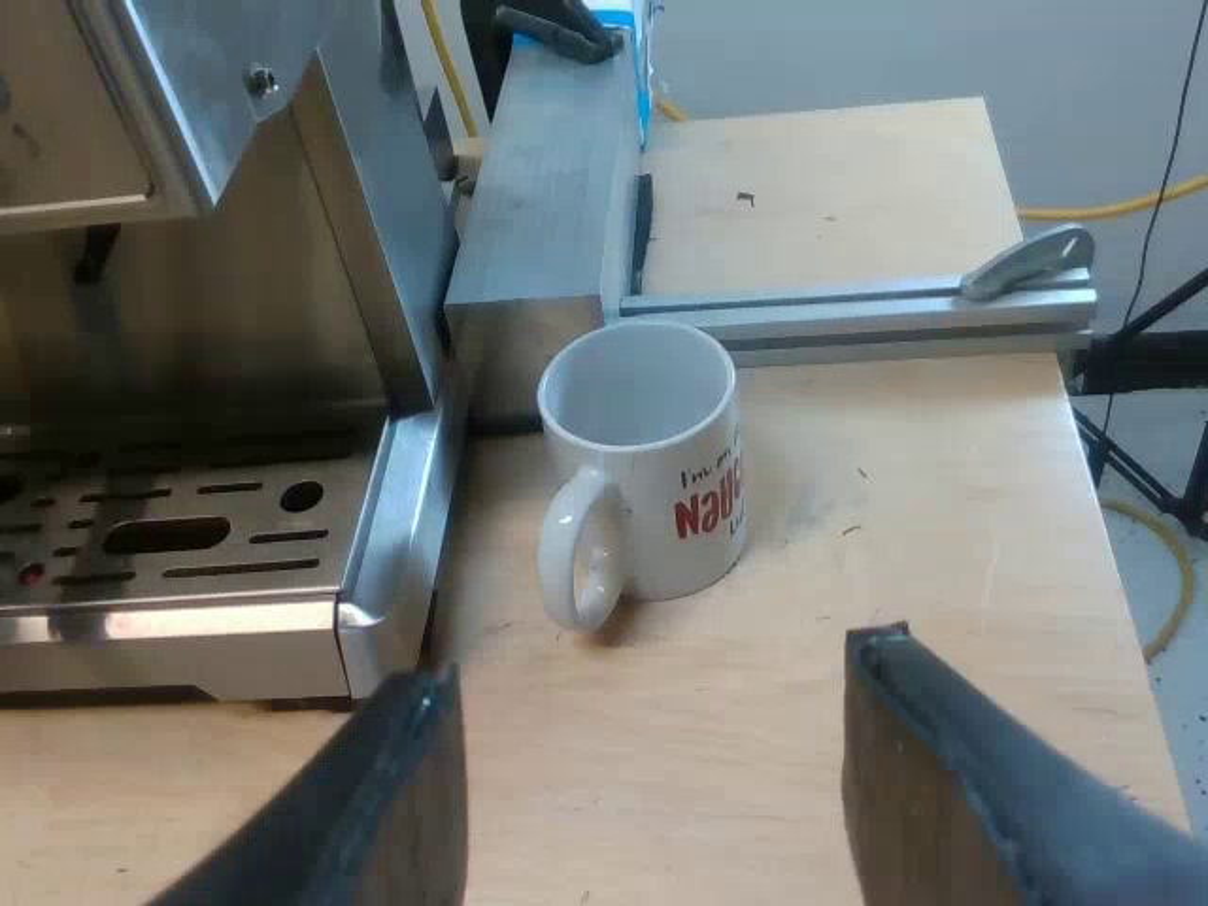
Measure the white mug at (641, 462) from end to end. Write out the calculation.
Real span ≈ 12.0 cm
Opposite edges: (641, 321), (641, 599)
Span in pixels = 599 - 321 = 278 px
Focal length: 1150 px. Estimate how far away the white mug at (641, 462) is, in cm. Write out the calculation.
Depth = focal length × real span / span in pixels = 1150 × 12.0 / 278 = 49.6 cm
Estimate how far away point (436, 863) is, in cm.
10.8
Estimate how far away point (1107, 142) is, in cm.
135.9
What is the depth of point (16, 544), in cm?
50.0
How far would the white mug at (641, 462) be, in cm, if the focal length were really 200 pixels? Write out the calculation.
Depth = focal length × real span / span in pixels = 200 × 12.0 / 278 = 8.6 cm
